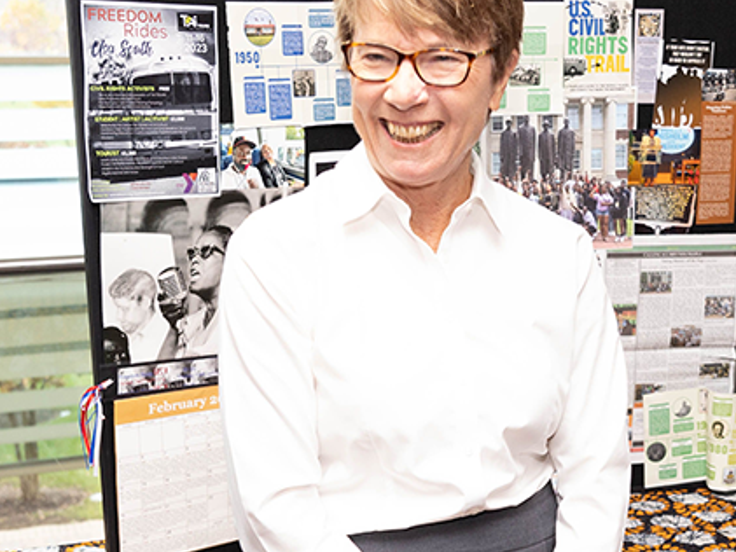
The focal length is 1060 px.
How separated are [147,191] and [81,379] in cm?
113

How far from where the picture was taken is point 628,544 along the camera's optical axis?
2.73m

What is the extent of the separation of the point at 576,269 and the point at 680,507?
1408mm

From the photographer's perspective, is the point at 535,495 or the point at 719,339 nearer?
the point at 535,495

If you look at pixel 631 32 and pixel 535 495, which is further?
pixel 631 32

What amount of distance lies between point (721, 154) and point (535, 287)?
129cm

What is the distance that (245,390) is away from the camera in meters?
1.63

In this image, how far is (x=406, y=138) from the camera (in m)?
1.69

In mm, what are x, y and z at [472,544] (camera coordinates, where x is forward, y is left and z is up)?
(1645, -165, -409)

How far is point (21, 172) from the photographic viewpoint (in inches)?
320

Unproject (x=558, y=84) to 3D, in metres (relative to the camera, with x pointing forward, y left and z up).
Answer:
(2.65, -0.49, 0.49)

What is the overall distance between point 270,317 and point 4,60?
6.75 m

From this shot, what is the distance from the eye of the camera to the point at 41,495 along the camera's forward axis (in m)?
3.26

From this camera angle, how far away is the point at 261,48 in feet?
8.08

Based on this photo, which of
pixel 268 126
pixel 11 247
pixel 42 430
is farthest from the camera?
pixel 11 247

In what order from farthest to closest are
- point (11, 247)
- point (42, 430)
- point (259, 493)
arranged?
point (11, 247) → point (42, 430) → point (259, 493)

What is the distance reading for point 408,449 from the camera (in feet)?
5.30

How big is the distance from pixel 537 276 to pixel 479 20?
1.39 ft

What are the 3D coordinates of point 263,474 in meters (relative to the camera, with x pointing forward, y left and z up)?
(1.59, 0.15, -0.29)

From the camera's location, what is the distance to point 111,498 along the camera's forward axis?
2.56 m

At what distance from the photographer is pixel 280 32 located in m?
2.47

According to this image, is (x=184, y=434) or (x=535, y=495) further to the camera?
(x=184, y=434)

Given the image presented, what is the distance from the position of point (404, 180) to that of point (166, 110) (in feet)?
2.99
